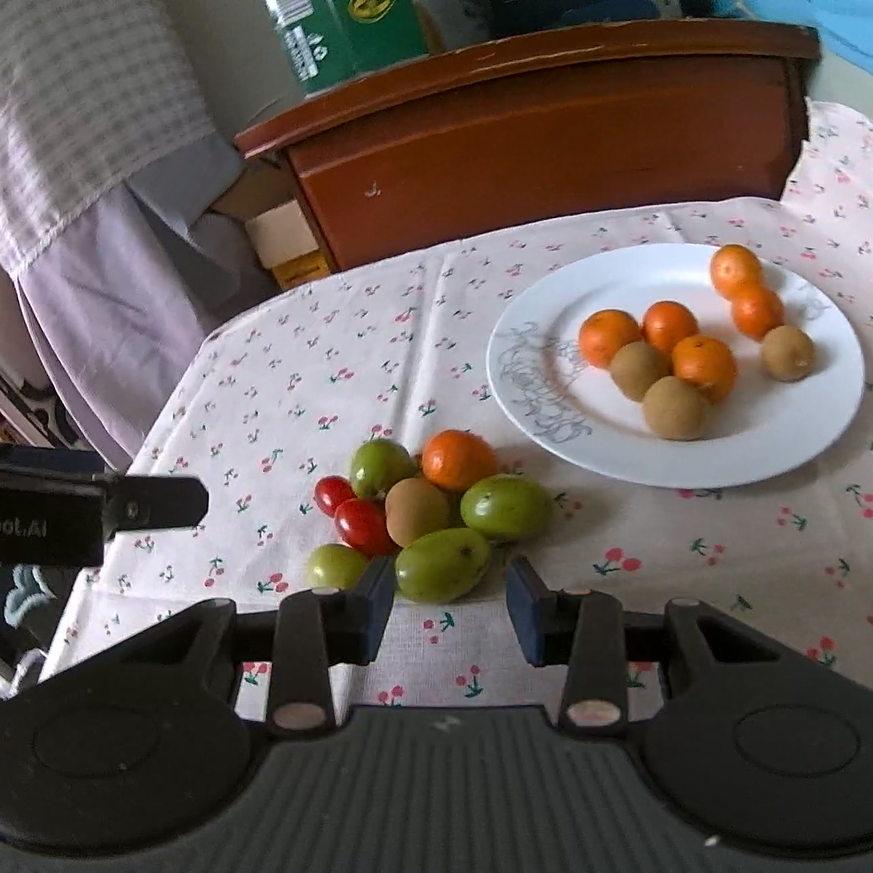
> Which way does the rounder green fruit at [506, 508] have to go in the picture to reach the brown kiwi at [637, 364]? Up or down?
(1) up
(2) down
(1) up
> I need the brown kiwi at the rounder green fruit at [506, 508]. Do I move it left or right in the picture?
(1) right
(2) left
(2) left
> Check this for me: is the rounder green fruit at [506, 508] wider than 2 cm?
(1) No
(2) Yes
(2) Yes
